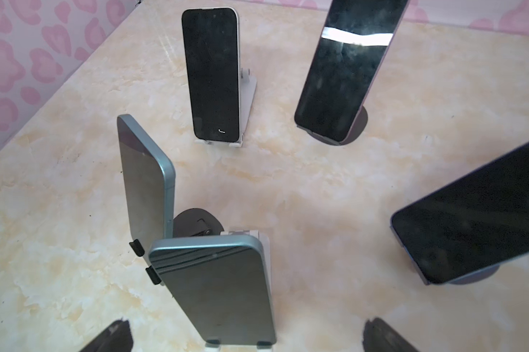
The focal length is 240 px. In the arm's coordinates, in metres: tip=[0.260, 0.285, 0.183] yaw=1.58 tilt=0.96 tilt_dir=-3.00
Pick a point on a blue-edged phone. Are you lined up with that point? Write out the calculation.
Blue-edged phone: pixel (212, 271)
Where the gripper would land if lowered vertically: (271, 331)
Gap right in the image: about -0.029 m
Gap up in the image: about 0.032 m
Image right, in the arm's axes = (cos(yaw), sin(yaw)) = (cos(1.58), sin(1.58)) = (-0.009, 1.000)
Image up, in the arm's axes = (-sin(yaw), cos(yaw)) = (-1.000, -0.009)
Move = gap right * image right + gap up * image up = -0.029 * (-0.009, 1.000) + 0.032 * (-1.000, -0.009) = (-0.032, -0.029) m
New position = tip + move = (0.260, 0.285) + (-0.032, -0.029) = (0.228, 0.256) m
Length of the move = sqrt((-0.032)^2 + (-0.029)^2) = 0.043 m
Lined up (within 0.02 m)? 0.043 >= 0.02, so no
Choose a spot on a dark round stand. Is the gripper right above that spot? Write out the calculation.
Dark round stand: pixel (193, 223)
Where the gripper would land if lowered vertically: (271, 331)
Gap right in the image: about -0.097 m
Gap up in the image: about 0.115 m
Image right, in the arm's axes = (cos(yaw), sin(yaw)) = (cos(1.58), sin(1.58)) = (-0.009, 1.000)
Image up, in the arm's axes = (-sin(yaw), cos(yaw)) = (-1.000, -0.009)
Move = gap right * image right + gap up * image up = -0.097 * (-0.009, 1.000) + 0.115 * (-1.000, -0.009) = (-0.114, -0.098) m
New position = tip + move = (0.260, 0.285) + (-0.114, -0.098) = (0.146, 0.187) m
Length of the move = sqrt((-0.114)^2 + (-0.098)^2) = 0.150 m
Lined up (within 0.02 m)? 0.150 >= 0.02, so no
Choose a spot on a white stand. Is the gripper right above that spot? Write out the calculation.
White stand: pixel (248, 81)
Where the gripper would land if lowered vertically: (271, 331)
Gap right in the image: about -0.020 m
Gap up in the image: about 0.333 m
Image right, in the arm's axes = (cos(yaw), sin(yaw)) = (cos(1.58), sin(1.58)) = (-0.009, 1.000)
Image up, in the arm's axes = (-sin(yaw), cos(yaw)) = (-1.000, -0.009)
Move = gap right * image right + gap up * image up = -0.020 * (-0.009, 1.000) + 0.333 * (-1.000, -0.009) = (-0.333, -0.023) m
New position = tip + move = (0.260, 0.285) + (-0.333, -0.023) = (-0.073, 0.262) m
Length of the move = sqrt((-0.333)^2 + (-0.023)^2) = 0.334 m
Lined up (within 0.02 m)? 0.334 >= 0.02, so no
